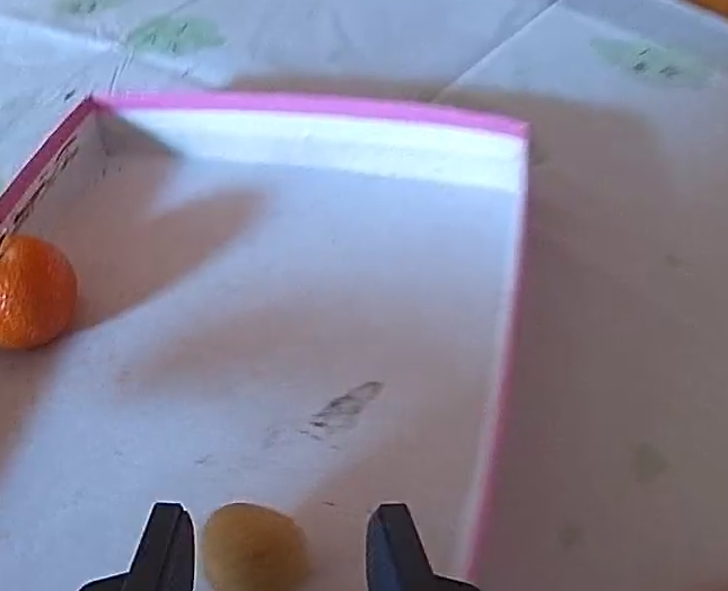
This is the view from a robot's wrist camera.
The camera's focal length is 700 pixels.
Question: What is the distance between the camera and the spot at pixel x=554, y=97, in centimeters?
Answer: It's roughly 31 centimeters from the lens.

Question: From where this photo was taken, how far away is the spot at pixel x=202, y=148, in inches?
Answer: 11 inches or so.

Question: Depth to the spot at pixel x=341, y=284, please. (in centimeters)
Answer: That's 24 centimeters.

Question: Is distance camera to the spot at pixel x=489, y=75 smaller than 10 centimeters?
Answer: Nope

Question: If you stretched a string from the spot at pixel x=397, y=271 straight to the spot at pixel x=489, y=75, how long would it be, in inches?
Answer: My estimate is 6 inches.

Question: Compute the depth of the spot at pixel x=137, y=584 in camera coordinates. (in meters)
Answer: It's roughly 0.09 meters from the lens.

